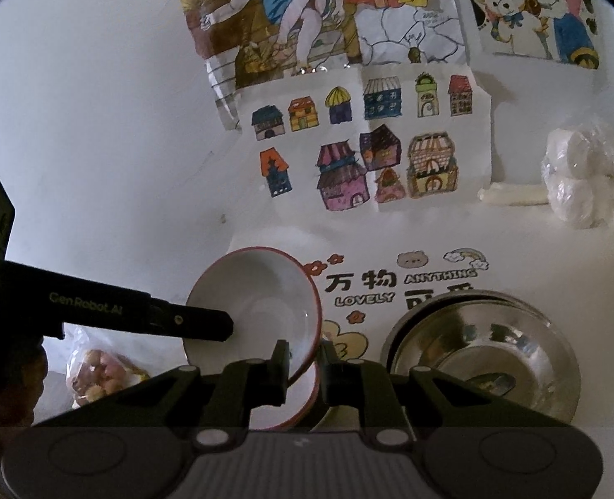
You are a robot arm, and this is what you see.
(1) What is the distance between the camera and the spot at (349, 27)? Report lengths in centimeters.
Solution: 33.1 cm.
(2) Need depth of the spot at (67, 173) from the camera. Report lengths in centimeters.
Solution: 49.6 cm.
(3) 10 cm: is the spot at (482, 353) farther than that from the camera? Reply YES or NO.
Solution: YES.
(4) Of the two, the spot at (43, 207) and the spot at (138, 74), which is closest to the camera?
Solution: The spot at (138, 74).
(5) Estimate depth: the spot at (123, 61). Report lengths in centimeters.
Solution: 36.9 cm.
